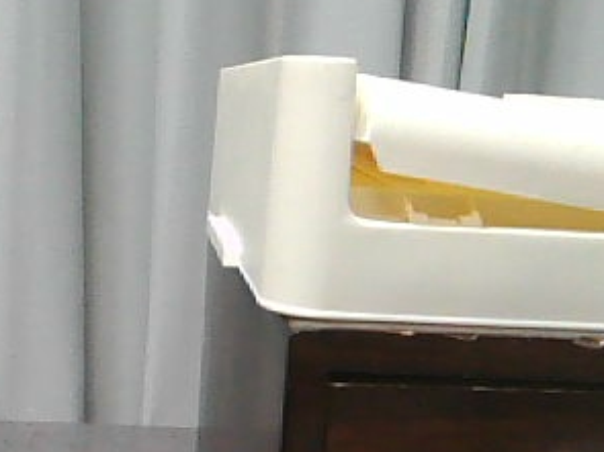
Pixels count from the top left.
Along the depth axis, the spot at <60, 352> lies beyond the spot at <510, 185> by 528 mm.
Along the depth axis, the spot at <27, 93> lies beyond the spot at <412, 115> by 497 mm.
Along the depth axis, the spot at <39, 158> lies beyond the spot at <451, 295> by 503 mm.
As far as I can tell, the spot at <404, 181> is 295 mm from the camera.
The Euclidean distance from the spot at <27, 93> to the spot at <39, 158> measures 52 mm.
